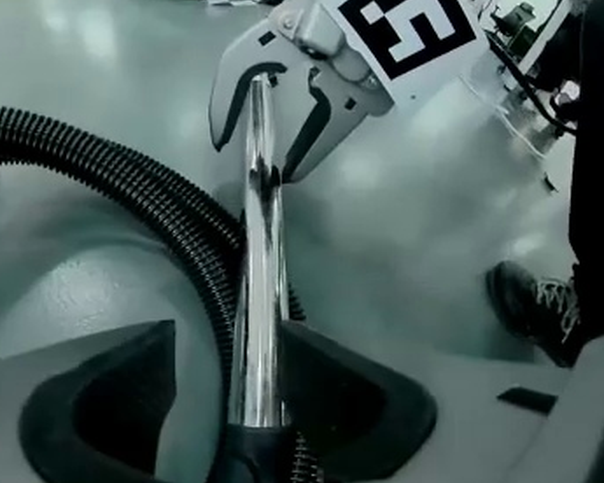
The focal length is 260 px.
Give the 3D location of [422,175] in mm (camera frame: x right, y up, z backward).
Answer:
(212, 106, -452)

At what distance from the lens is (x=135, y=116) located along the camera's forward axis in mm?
275

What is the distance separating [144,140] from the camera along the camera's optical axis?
0.267m

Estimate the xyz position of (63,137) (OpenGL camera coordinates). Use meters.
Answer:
(-0.177, 0.075, -0.137)

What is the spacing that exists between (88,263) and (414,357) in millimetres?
347

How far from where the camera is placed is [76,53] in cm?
27.7

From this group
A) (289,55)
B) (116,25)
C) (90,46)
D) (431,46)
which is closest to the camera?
(431,46)

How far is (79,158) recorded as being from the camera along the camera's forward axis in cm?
14.5

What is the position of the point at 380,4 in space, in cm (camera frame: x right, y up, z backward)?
(4.6, 11.0, -10.0)

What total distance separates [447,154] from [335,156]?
11.70 inches

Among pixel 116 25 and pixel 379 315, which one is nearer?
pixel 379 315

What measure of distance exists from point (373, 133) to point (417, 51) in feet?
1.160

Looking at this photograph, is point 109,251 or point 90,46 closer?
point 109,251

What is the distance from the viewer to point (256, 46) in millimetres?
147

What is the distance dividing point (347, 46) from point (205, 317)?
0.232m

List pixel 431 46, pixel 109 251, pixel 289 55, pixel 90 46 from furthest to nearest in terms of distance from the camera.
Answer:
pixel 90 46 > pixel 109 251 > pixel 289 55 > pixel 431 46

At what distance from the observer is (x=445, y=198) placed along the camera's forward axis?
1.473ft

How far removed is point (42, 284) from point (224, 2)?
78.9cm

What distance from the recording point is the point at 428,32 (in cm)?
10.7

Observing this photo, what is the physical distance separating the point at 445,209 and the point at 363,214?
0.179 metres

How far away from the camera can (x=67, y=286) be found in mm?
176

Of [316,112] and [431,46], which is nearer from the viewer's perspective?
[431,46]

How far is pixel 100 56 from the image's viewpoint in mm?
295
